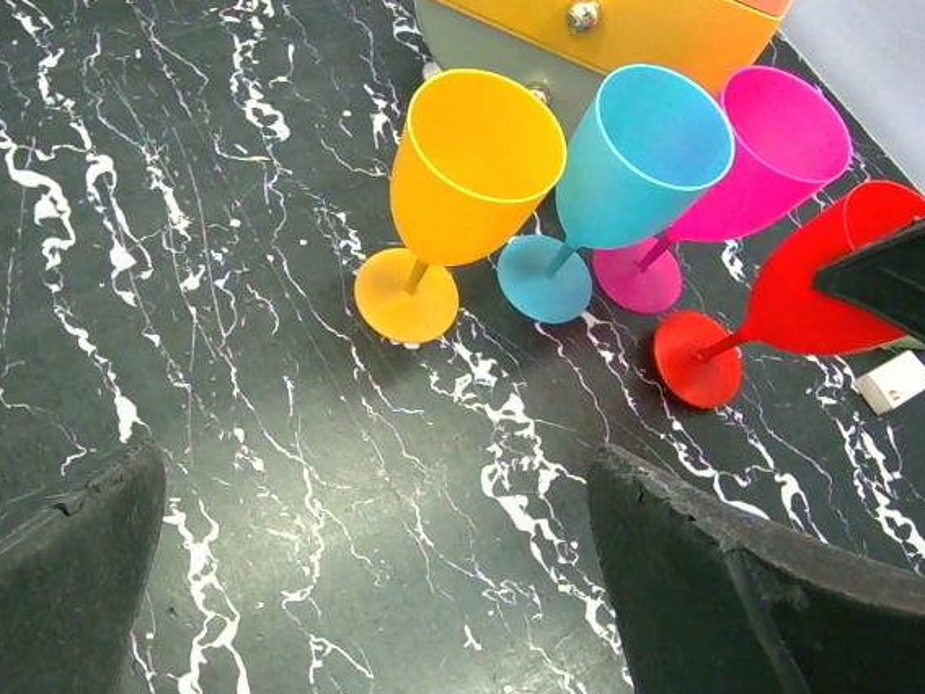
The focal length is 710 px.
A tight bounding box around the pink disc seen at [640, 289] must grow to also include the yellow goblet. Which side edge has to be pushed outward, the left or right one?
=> left
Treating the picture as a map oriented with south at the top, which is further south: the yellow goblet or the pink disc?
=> the yellow goblet
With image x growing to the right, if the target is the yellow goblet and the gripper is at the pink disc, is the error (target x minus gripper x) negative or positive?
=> negative
